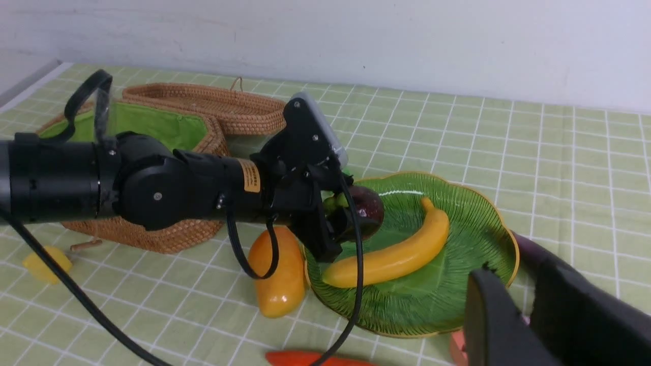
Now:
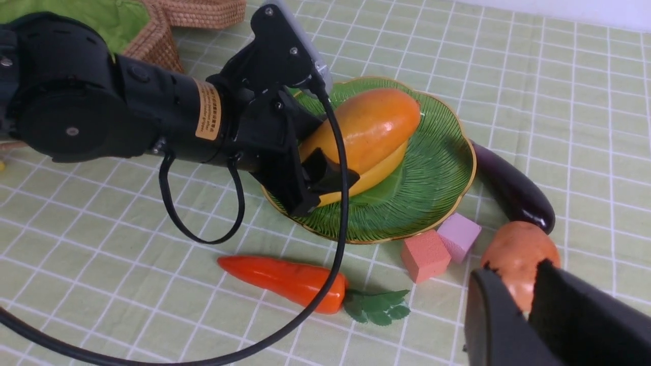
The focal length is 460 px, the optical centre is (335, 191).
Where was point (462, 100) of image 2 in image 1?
[499, 190]
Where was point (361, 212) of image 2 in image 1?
[405, 303]
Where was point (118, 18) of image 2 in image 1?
[178, 129]
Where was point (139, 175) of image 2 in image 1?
[193, 270]
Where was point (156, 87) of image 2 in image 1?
moved
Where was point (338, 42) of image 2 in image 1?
[376, 139]
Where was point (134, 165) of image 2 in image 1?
[188, 262]
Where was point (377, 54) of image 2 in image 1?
[412, 149]
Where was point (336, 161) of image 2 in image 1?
moved
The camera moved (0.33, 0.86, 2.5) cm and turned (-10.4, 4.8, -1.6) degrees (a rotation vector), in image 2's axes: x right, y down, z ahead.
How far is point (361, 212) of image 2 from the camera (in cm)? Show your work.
In image 1: (405, 303)
Lens distortion: small
With the camera's turn undone = (405, 303) rotated by (10.4, -4.8, 1.6) degrees = (363, 218)
Shift in y = 218 − 212 = 6 px, too small to triangulate
Depth ≈ 53.0 cm
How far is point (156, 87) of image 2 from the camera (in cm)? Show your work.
In image 1: it moved, so can't triangulate
Depth ≈ 28.6 cm
